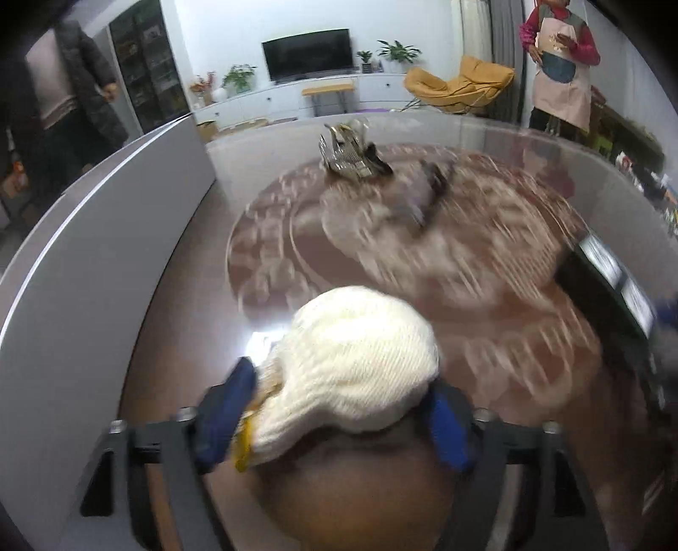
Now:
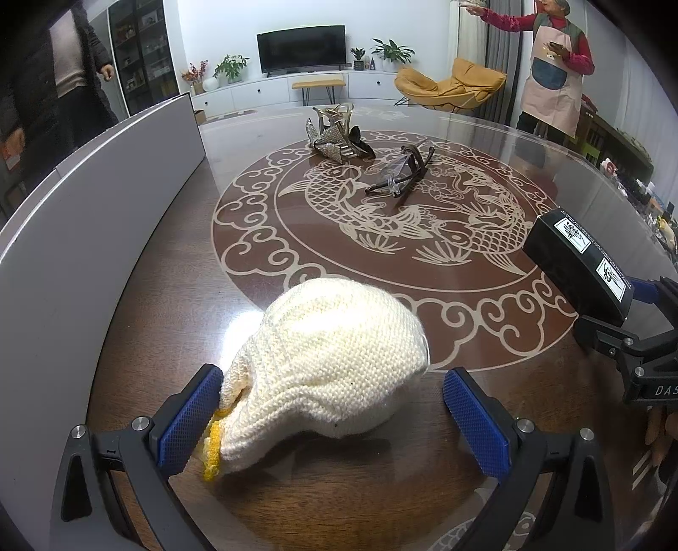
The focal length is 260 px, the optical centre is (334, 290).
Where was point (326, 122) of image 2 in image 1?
[340, 138]
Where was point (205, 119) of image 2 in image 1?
[217, 131]
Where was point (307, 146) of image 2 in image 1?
[321, 164]
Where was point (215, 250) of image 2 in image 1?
[231, 287]
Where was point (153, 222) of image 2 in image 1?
[166, 253]
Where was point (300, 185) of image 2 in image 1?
[316, 209]
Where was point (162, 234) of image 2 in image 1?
[175, 266]
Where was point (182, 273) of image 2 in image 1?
[198, 312]
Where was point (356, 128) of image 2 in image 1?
[372, 145]
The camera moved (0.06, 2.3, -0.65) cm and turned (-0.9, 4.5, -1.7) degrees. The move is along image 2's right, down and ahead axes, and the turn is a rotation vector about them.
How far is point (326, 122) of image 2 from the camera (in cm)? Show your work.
Same point in image 1: (340, 138)
Lens distortion: too large to triangulate
Depth by eye ≈ 25.1 cm
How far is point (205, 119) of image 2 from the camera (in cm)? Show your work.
Same point in image 1: (217, 131)
Lens distortion: too large to triangulate
Depth by eye ≈ 205.6 cm
